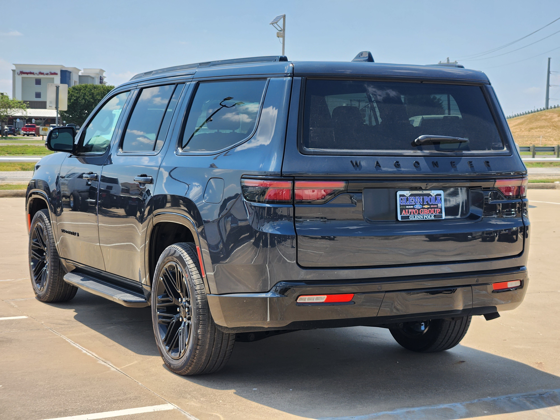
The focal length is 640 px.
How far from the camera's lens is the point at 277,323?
3.44 m

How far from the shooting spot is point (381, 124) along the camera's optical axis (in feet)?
11.8

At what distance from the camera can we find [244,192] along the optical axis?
347 centimetres

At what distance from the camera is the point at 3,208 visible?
13438mm

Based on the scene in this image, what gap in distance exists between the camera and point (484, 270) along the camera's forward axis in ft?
12.2

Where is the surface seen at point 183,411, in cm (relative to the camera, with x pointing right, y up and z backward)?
(-53, -110, -348)

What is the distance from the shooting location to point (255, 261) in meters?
3.41

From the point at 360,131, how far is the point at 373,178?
0.96 feet

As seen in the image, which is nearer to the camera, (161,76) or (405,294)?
(405,294)

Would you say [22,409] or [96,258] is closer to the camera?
[22,409]

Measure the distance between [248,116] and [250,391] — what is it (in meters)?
1.64

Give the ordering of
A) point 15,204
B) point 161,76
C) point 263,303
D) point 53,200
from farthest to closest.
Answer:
1. point 15,204
2. point 53,200
3. point 161,76
4. point 263,303

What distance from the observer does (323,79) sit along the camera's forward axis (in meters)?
3.59

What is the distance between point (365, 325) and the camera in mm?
3559

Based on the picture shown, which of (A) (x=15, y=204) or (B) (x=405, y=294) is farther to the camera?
(A) (x=15, y=204)

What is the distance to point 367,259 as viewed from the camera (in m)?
3.44

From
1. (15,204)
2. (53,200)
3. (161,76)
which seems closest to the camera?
(161,76)

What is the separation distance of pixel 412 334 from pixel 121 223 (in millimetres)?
2311

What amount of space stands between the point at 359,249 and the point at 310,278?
31 centimetres

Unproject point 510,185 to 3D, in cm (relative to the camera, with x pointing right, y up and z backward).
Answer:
(138, 14, -383)

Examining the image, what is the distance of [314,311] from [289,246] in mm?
387

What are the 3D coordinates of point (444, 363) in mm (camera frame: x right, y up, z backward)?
(1163, -1085, -4523)

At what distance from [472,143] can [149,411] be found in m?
2.41
